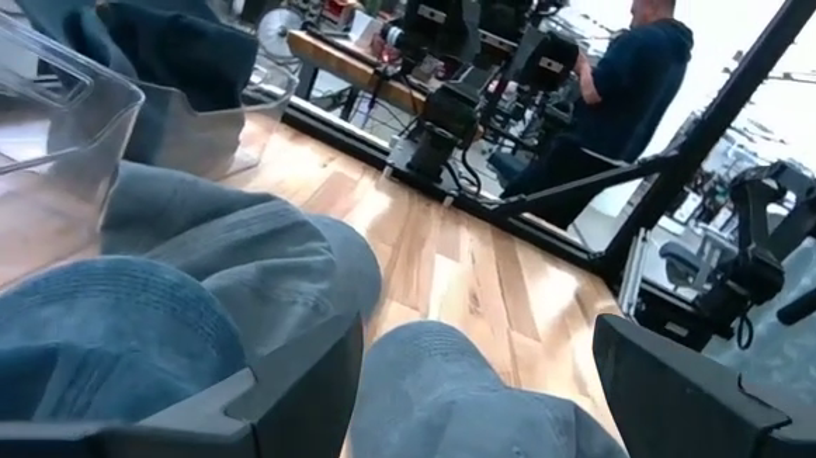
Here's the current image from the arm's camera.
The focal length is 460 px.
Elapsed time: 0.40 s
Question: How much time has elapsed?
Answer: The elapsed time is 0.40 s.

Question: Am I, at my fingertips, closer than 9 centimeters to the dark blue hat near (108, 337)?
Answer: no

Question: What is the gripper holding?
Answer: Nothing clearly gripped; its jaws are open around a cap.

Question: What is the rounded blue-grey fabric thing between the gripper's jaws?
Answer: It looks like a denim-style baseball cap.

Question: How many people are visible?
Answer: Just one.

